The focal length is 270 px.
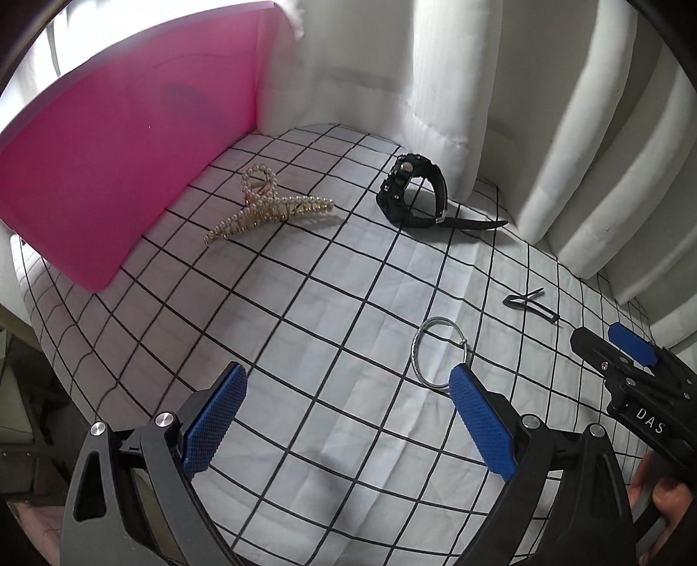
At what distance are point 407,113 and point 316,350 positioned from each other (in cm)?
28.0

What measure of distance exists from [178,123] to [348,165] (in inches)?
7.32

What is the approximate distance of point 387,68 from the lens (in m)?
0.233

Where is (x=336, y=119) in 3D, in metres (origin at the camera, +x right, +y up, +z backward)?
(-0.018, 0.239, -0.316)

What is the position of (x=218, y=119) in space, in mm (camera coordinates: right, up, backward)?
(-144, 189, -223)

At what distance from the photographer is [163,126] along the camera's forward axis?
6.19 inches

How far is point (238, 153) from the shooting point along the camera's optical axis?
0.891 ft

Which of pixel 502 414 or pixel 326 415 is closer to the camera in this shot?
pixel 502 414

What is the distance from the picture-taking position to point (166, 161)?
18.7 cm

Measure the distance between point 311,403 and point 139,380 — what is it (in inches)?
5.27

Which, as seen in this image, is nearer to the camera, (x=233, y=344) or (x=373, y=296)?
(x=233, y=344)

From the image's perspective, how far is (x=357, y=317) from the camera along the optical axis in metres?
0.190

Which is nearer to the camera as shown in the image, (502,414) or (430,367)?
(502,414)

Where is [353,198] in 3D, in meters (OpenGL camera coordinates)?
(0.004, 0.090, -0.246)

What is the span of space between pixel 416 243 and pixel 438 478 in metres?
0.188

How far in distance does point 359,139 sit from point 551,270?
28.2 cm

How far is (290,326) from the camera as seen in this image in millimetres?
182

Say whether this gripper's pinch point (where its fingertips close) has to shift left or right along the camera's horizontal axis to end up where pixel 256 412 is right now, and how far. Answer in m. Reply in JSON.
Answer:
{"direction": "left", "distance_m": 0.059}

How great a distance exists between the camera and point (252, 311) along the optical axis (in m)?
0.185

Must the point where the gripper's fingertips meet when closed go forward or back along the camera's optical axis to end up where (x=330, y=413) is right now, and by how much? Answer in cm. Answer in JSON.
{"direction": "forward", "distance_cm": 2.7}

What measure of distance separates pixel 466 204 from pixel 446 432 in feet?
0.743

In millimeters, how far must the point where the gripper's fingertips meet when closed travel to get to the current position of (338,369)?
45

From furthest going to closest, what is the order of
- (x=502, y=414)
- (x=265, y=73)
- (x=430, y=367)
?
1. (x=265, y=73)
2. (x=430, y=367)
3. (x=502, y=414)

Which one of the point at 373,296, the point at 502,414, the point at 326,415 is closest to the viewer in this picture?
the point at 502,414

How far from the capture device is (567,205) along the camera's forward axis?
211mm

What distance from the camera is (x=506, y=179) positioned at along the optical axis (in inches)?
10.58

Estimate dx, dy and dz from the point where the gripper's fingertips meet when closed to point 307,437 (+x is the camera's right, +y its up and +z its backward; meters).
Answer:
(-0.026, -0.056, -0.018)
